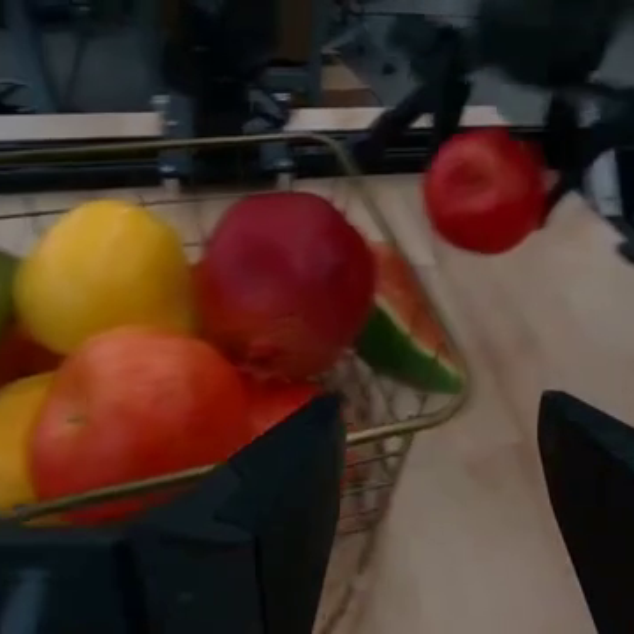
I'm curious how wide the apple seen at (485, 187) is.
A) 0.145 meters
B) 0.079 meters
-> B
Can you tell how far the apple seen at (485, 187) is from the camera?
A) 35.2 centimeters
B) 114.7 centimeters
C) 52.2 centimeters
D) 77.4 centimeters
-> A
